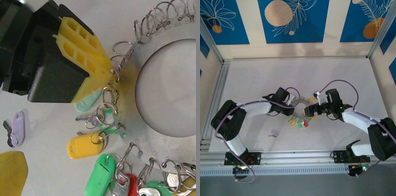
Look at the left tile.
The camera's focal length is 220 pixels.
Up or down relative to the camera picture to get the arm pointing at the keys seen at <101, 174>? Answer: Down, as the camera sees it.
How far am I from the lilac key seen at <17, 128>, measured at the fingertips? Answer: roughly 250 millimeters
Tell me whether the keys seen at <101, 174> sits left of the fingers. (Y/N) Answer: Y.
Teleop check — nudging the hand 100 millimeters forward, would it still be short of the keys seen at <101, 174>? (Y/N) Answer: N.
